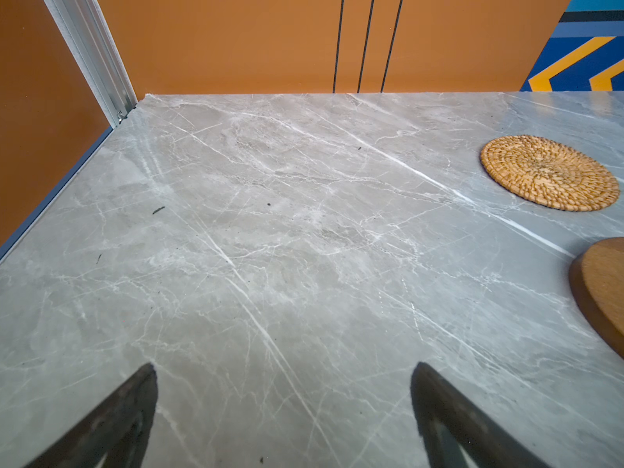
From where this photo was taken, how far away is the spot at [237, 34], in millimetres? 350 millimetres
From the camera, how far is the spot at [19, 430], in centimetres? 12.6 centimetres
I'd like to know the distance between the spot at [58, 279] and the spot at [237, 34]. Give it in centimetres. 34.8 centimetres
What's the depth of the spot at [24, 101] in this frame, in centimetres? 25.0 centimetres
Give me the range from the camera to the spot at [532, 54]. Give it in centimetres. 39.2 centimetres
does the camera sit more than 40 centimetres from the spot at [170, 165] no
